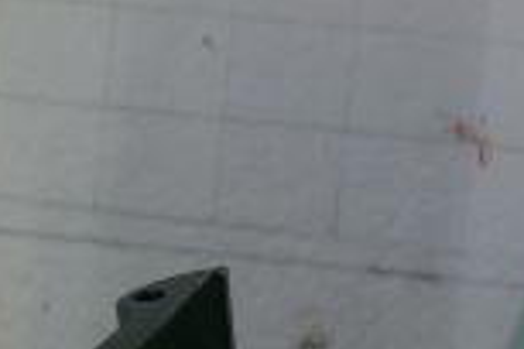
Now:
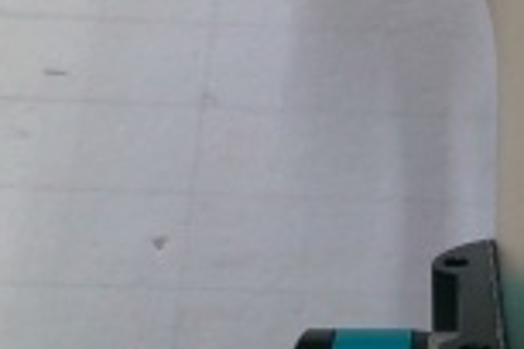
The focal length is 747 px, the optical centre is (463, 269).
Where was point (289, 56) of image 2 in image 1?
out of view
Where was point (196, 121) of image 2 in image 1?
out of view
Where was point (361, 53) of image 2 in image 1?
out of view
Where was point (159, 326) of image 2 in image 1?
out of view
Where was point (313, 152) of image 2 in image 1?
out of view
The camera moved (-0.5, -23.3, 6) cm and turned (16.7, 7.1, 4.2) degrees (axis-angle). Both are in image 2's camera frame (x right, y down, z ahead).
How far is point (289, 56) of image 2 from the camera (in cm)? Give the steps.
Match in image 1: out of view, so can't triangulate
Estimated depth ≈ 15.9 cm
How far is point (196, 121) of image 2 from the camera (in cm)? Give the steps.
Match in image 1: out of view, so can't triangulate
Estimated depth ≈ 15.4 cm
